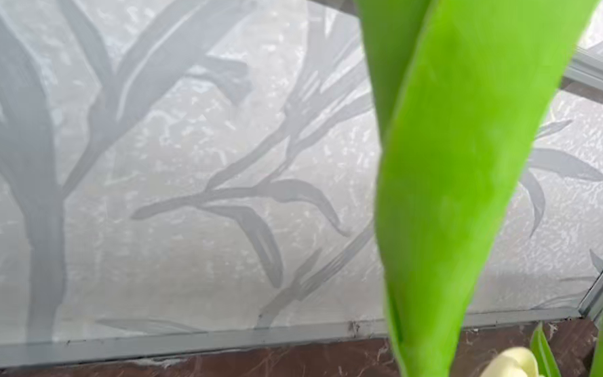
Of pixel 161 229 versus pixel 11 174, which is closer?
pixel 11 174

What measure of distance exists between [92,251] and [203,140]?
0.139 meters

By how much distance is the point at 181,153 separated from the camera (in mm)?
442

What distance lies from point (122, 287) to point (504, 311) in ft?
1.795

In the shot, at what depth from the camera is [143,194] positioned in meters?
0.458

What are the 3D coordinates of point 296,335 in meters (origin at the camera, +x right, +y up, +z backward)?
(0.002, -0.166, -0.584)

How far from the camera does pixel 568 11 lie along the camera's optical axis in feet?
0.145

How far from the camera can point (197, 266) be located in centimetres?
51.6

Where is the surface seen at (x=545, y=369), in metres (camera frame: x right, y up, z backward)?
(0.098, -0.069, -0.169)

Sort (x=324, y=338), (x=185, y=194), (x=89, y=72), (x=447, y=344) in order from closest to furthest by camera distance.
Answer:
1. (x=447, y=344)
2. (x=89, y=72)
3. (x=185, y=194)
4. (x=324, y=338)

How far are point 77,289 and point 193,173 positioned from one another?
0.150 m

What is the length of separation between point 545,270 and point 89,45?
66.8 cm

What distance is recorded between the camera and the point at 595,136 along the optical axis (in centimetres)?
54.4

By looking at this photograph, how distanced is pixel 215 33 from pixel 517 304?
62.0cm

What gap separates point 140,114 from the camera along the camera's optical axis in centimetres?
41.6

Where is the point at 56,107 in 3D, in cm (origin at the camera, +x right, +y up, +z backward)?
(-17.1, 5.8, -40.1)

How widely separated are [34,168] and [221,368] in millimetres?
239

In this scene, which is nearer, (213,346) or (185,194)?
(185,194)

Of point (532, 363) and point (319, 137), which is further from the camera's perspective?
point (319, 137)

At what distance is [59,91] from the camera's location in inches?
15.50

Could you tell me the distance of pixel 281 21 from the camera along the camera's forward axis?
0.390 metres

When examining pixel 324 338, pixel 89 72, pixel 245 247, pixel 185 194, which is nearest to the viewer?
pixel 89 72

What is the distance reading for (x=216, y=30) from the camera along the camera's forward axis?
38.6cm
